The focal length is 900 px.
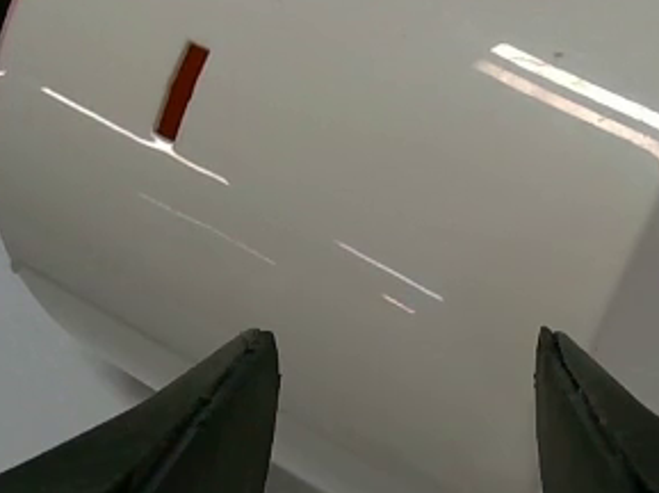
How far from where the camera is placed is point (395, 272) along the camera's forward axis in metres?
0.185

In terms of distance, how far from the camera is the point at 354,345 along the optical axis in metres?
0.194

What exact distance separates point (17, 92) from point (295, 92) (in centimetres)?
7.9

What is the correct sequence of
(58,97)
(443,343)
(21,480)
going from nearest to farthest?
(21,480), (443,343), (58,97)

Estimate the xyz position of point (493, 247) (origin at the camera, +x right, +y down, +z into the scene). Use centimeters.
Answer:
(3.3, 0.0, 17.5)

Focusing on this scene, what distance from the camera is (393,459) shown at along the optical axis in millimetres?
202

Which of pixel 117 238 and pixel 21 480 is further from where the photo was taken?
pixel 117 238

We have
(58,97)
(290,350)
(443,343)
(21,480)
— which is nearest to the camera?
(21,480)

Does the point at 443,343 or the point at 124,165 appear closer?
the point at 443,343

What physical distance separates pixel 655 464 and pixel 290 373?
129 millimetres

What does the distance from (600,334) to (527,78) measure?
0.173 feet

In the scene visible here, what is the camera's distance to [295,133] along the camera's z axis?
19.4cm

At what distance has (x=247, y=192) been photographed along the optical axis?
0.201 metres

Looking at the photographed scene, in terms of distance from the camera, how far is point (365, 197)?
0.187m

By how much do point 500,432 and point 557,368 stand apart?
0.060 m

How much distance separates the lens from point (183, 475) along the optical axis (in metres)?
0.099

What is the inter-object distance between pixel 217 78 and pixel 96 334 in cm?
9.7

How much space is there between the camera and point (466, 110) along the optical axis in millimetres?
178

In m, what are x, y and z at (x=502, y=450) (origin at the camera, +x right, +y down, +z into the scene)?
(0.036, 0.042, 0.182)

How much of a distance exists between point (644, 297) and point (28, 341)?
38.0 cm

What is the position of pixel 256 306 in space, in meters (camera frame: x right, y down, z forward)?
(-0.016, 0.014, 0.207)

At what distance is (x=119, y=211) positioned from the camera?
0.222 metres

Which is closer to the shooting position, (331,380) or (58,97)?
(331,380)
